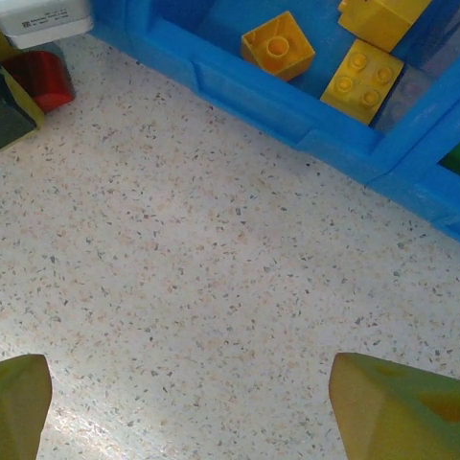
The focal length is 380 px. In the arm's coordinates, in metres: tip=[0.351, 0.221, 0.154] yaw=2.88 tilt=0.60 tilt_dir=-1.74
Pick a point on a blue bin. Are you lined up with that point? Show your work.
Blue bin: at (187, 38)
Going straight down, the gripper lands at: (202, 321)
Error right in the image ≈ -0.004 m
Error up in the image ≈ 0.148 m
Image right, in the arm's axes = (cos(yaw), sin(yaw)) = (cos(2.88), sin(2.88)) = (-0.966, 0.259)
Image up, in the arm's axes = (-sin(yaw), cos(yaw)) = (-0.259, -0.966)
Move = error right × image right + error up × image up = -0.004 × (-0.966, 0.259) + 0.148 × (-0.259, -0.966) = (-0.034, -0.144) m
Target = tip + move = (0.351, 0.221) + (-0.034, -0.144) = (0.317, 0.077) m
Distance to move = √((-0.034)² + (-0.144)²) = 0.148 m
Lined up (within 0.02 m)? 0.148 ≥ 0.02, so no
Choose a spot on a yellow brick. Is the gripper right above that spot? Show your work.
Yellow brick: at (359, 86)
Going straight down, the gripper lands at: (202, 321)
Error right in the image ≈ 0.094 m
Error up in the image ≈ 0.136 m
Image right, in the arm's axes = (cos(yaw), sin(yaw)) = (cos(2.88), sin(2.88)) = (-0.966, 0.259)
Image up, in the arm's axes = (-sin(yaw), cos(yaw)) = (-0.259, -0.966)
Move = error right × image right + error up × image up = 0.094 × (-0.966, 0.259) + 0.136 × (-0.259, -0.966) = (-0.126, -0.107) m
Target = tip + move = (0.351, 0.221) + (-0.126, -0.107) = (0.225, 0.114) m
Distance to move = √((-0.126)² + (-0.107)²) = 0.165 m
Lined up (within 0.02 m)? 0.165 ≥ 0.02, so no
